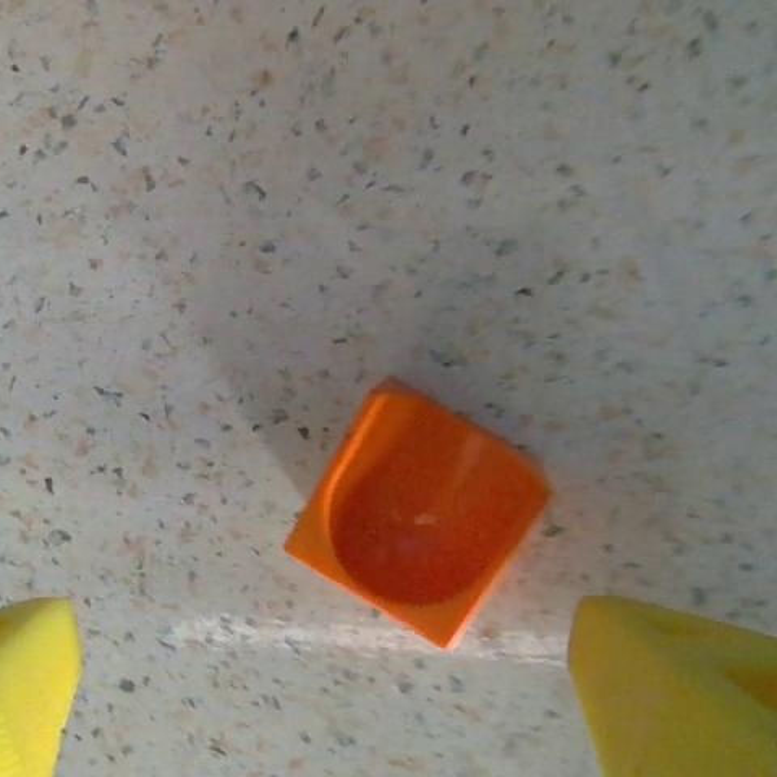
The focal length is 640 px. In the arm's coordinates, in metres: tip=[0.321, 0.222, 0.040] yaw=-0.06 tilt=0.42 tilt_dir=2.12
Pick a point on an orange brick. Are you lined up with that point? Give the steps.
Orange brick: pixel (421, 513)
Where the gripper would land: (340, 596)
Gap right in the image ≈ 0.013 m
Gap up in the image ≈ 0.014 m
Image right, in the arm's axes = (cos(yaw), sin(yaw)) = (cos(-0.06), sin(-0.06)) = (0.998, -0.060)
Image up, in the arm's axes = (-sin(yaw), cos(yaw)) = (0.060, 0.998)
Move = gap right × image right + gap up × image up = 0.013 × (0.998, -0.060) + 0.014 × (0.060, 0.998) = (0.014, 0.013) m
Goal = tip + move = (0.321, 0.222) + (0.014, 0.013) = (0.335, 0.235) m
Length of the move = √(0.014² + 0.013²) = 0.019 m
Lined up (within 0.02 m)? 0.019 < 0.02, so yes
